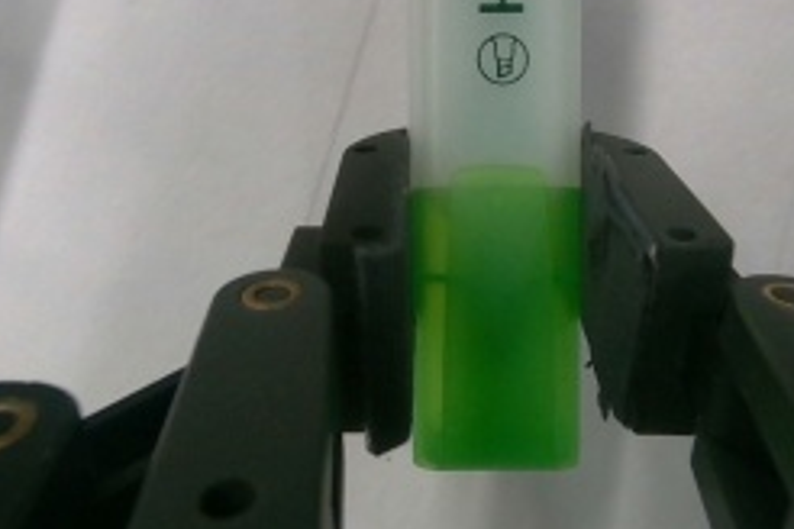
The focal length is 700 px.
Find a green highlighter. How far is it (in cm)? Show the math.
Location: (498, 195)
Edge pixels: (411, 170), (579, 170)
Apparent size = 579 − 411 = 168 px
Physical size ≈ 2.2 cm
Depth = focal length × physical size / apparent size = 700 × 2.2 / 168 = 9.2 cm
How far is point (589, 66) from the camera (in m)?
0.142
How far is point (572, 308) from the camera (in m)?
0.093
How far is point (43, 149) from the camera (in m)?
0.166
